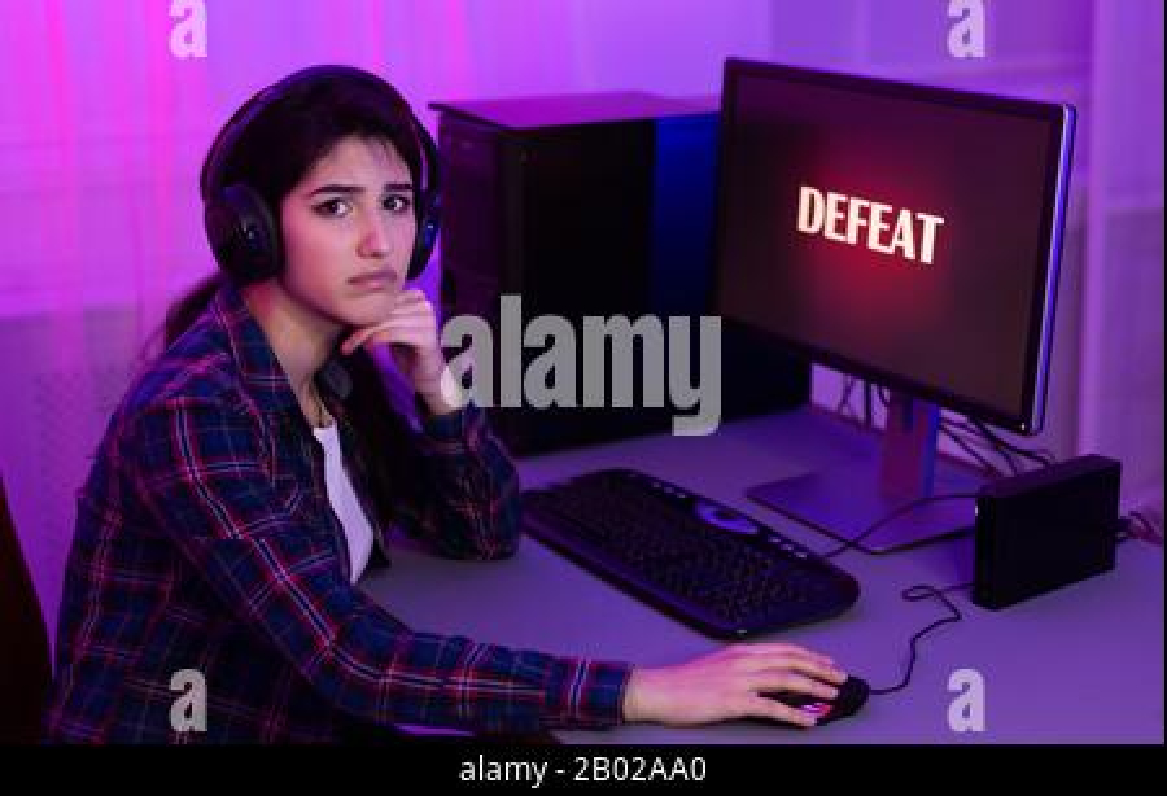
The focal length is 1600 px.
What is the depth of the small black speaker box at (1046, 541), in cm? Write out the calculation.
Edge pixels: (972, 601), (1120, 463)
Physical span ≈ 19.1 cm
Span in the image = √((1120 − 972)² + (601 − 463)²) = 202 px
Depth = focal length × physical span ÷ span in the image = 1600 × 19.1 ÷ 202 = 151.3 cm
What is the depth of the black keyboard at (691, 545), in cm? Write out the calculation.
Edge pixels: (554, 484), (816, 623)
Physical span ≈ 29.9 cm
Span in the image = √((816 − 554)² + (623 − 484)²) = 297 px
Depth = focal length × physical span ÷ span in the image = 1600 × 29.9 ÷ 297 = 161.1 cm
